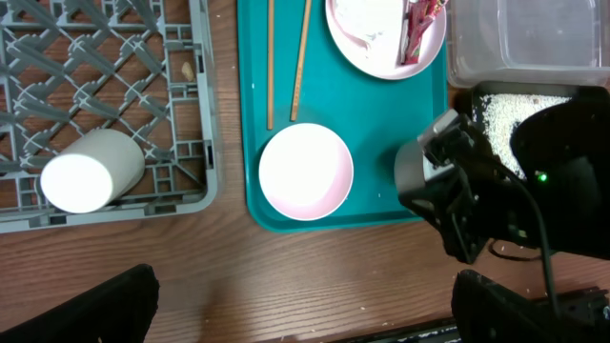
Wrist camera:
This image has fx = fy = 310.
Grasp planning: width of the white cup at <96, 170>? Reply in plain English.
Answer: To fit around the white cup at <96, 170>, the fingers should spread 6.3 centimetres.
